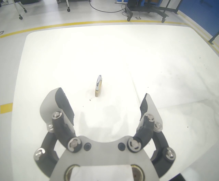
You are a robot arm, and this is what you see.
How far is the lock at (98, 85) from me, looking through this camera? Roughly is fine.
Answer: Estimated at 0.20 m.
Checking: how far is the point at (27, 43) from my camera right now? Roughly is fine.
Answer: Its depth is about 0.31 m.
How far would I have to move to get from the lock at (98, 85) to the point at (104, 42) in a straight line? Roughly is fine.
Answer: roughly 0.24 m
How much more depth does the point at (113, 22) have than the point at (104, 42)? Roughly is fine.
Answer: Depth difference is 1.48 m.
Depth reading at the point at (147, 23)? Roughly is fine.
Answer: The point at (147, 23) sits about 1.89 m away.
